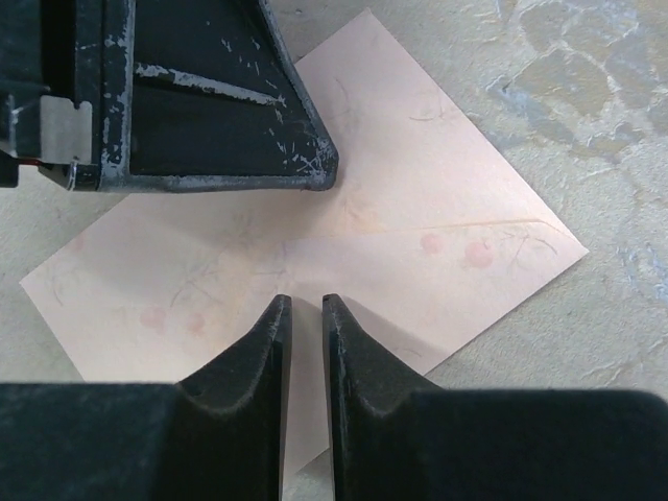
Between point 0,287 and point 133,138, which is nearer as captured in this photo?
point 133,138

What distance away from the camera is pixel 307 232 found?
156 mm

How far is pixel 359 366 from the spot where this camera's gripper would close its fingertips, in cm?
5.1

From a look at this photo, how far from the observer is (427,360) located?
150 millimetres

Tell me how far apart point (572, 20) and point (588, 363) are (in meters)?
0.116

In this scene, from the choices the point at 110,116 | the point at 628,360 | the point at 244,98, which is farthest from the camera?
the point at 628,360

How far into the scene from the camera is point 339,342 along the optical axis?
11.6cm

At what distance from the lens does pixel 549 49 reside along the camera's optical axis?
0.519ft

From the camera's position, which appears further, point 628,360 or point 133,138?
point 628,360

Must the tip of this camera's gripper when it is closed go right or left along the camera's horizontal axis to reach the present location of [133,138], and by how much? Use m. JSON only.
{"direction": "left", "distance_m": 0.033}

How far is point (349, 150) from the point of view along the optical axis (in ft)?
0.520

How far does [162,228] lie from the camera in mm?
159

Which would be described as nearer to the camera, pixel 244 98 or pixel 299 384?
pixel 244 98

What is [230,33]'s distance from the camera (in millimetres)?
109

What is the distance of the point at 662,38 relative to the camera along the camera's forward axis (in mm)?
156

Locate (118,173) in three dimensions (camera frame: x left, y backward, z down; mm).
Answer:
(41, -85, -15)

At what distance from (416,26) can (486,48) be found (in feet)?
0.083

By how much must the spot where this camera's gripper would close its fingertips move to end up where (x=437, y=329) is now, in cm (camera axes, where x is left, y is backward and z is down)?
(-4.4, -0.3, -0.2)

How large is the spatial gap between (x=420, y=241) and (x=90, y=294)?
11.9 centimetres

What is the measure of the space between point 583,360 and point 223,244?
0.125 m

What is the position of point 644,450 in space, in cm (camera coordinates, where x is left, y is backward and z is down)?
(-2.2, -3.2, 1.4)

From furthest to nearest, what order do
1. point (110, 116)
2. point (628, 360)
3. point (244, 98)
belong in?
point (628, 360), point (244, 98), point (110, 116)

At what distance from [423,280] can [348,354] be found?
54 mm

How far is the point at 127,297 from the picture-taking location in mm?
158

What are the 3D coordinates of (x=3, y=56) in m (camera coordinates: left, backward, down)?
(0.048, -0.064, -0.028)

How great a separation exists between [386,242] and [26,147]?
0.109 m
